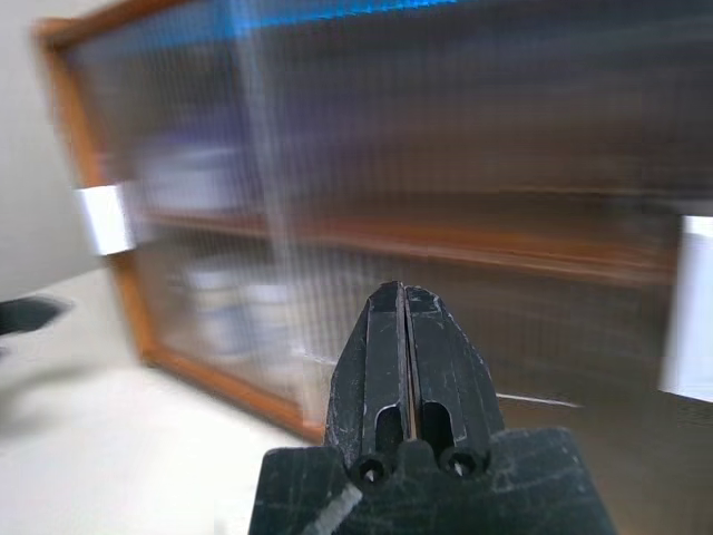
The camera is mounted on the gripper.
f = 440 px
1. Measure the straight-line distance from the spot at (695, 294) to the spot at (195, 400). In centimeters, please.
35.6
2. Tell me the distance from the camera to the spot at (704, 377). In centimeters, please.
12.6
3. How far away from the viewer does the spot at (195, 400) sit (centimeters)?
37.4
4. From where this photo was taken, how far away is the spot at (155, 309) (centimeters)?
37.1
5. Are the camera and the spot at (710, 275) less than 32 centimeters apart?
Yes
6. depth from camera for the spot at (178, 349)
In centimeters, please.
37.1
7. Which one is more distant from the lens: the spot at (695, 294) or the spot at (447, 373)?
spot at (695, 294)
